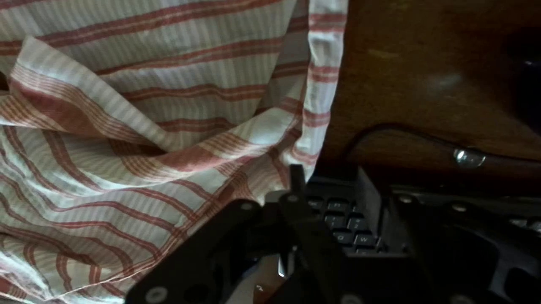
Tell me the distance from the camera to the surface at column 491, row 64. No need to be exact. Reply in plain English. Looks like 201 millimetres.
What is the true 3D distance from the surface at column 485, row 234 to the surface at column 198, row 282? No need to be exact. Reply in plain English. Looks like 96 millimetres.
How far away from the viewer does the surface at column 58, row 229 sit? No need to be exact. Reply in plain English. The surface at column 58, row 229 sits about 263 millimetres away.
